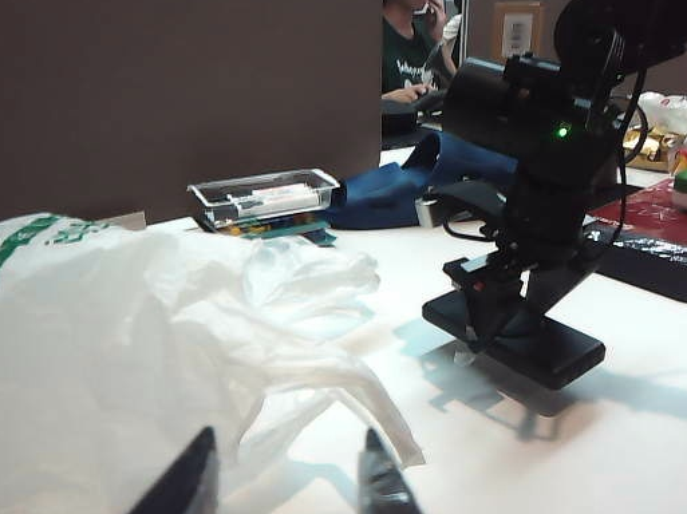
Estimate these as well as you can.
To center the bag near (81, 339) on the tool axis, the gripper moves 13.4 cm left and 13.9 cm down.
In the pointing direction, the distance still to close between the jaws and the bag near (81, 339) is 18.4 cm.
